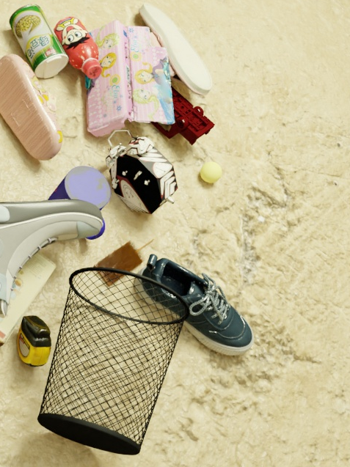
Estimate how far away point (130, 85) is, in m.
1.205
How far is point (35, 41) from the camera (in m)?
1.192
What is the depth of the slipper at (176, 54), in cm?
134.1
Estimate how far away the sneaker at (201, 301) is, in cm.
110.2
